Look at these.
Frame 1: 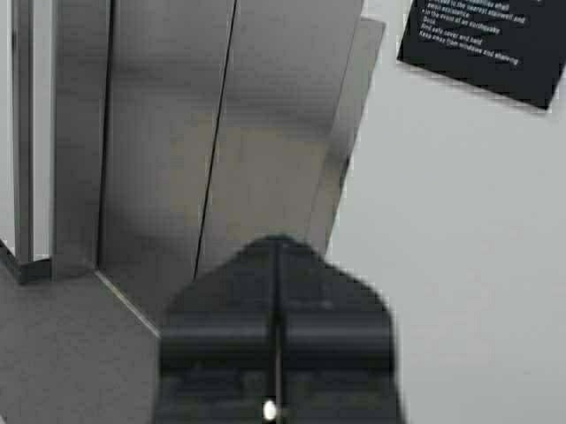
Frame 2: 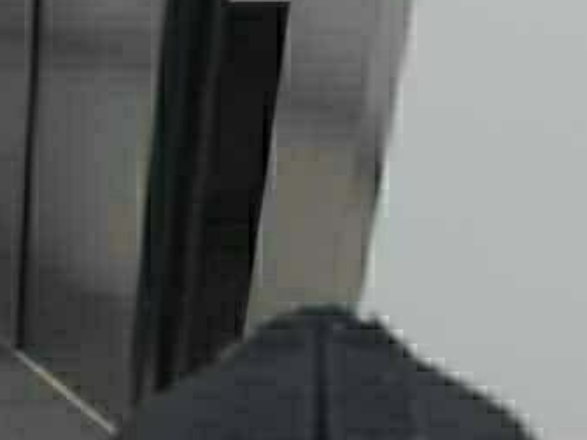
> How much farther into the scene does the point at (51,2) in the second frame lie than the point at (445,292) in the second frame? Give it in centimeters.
93
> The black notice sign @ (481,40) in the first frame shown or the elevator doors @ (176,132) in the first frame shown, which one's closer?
black notice sign
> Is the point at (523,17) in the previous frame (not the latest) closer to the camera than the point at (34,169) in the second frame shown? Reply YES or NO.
YES
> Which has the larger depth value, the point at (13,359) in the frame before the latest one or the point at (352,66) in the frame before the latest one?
point at (13,359) in the frame before the latest one
